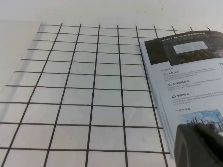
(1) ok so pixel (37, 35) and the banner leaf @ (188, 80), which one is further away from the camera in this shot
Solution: Pixel (37, 35).
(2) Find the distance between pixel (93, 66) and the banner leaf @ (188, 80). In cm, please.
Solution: About 17.4 centimetres.
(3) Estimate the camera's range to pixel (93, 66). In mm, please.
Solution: About 404 millimetres.
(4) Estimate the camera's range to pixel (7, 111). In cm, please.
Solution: About 31.3 centimetres.
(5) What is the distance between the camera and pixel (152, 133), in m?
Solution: About 0.293 metres.
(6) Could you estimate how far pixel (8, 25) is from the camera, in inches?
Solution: About 20.2 inches.
